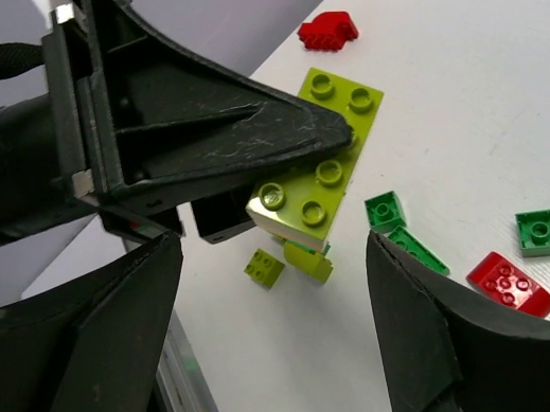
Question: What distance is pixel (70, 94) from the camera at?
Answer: 15.2 cm

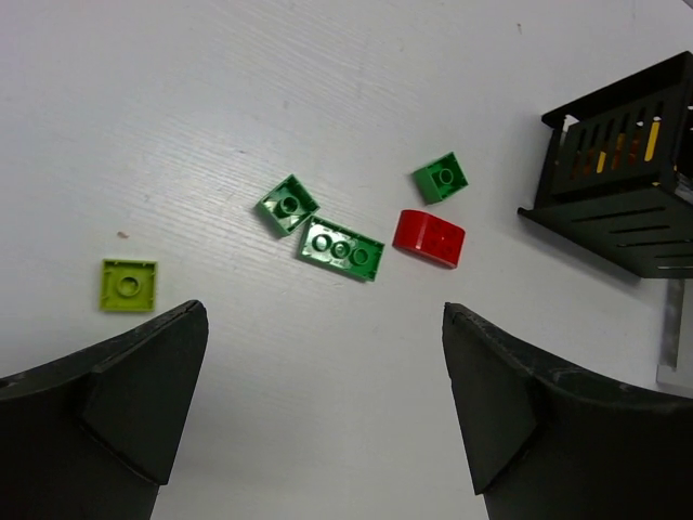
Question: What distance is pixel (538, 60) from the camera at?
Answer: 42.2 cm

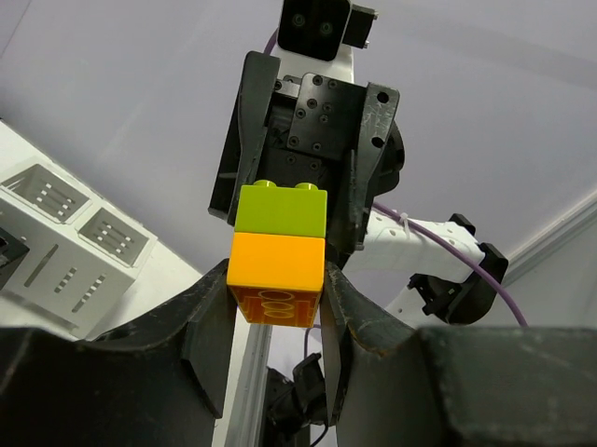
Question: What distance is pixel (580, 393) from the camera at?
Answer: 3.0 cm

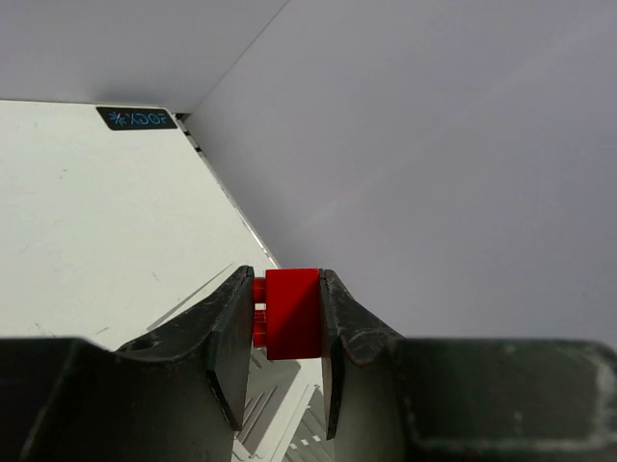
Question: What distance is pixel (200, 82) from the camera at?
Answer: 52.4 cm

